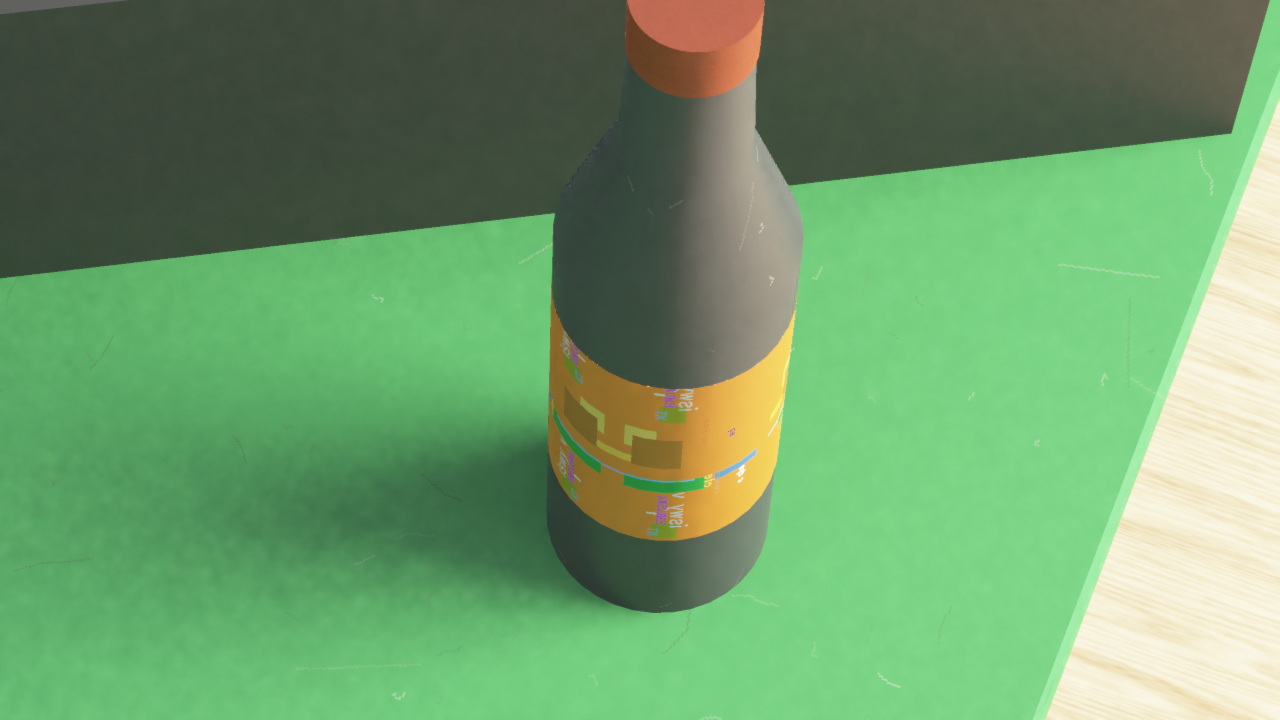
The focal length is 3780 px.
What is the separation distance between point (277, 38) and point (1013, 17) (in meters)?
0.201

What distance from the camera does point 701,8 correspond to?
82.1 cm

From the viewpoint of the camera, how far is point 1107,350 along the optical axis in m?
1.052

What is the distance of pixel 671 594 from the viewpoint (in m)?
0.996

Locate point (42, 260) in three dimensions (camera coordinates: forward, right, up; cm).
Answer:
(104.8, -16.6, 2.8)

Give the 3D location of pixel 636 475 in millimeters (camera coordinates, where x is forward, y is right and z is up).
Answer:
(944, -1, -29)

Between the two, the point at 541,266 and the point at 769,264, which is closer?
the point at 769,264

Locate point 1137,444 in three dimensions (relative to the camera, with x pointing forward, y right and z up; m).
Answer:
(1.036, 0.136, -0.023)

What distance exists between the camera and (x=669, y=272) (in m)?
0.875

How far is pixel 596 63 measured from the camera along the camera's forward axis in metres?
1.012

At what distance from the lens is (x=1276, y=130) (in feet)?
6.302

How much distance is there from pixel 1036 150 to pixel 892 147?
44 millimetres

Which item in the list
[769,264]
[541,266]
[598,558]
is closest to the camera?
[769,264]

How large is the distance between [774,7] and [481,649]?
18.7 cm

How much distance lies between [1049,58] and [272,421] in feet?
0.774

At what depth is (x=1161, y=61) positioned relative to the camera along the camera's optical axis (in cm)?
105.4

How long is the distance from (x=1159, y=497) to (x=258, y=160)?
866 millimetres

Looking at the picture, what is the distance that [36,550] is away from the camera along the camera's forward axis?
1008 mm

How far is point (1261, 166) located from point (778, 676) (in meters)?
0.972

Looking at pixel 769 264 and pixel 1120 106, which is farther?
pixel 1120 106

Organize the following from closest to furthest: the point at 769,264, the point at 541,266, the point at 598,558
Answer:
the point at 769,264 < the point at 598,558 < the point at 541,266

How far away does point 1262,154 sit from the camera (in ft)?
6.276

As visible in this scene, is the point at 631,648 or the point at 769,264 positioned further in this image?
the point at 631,648
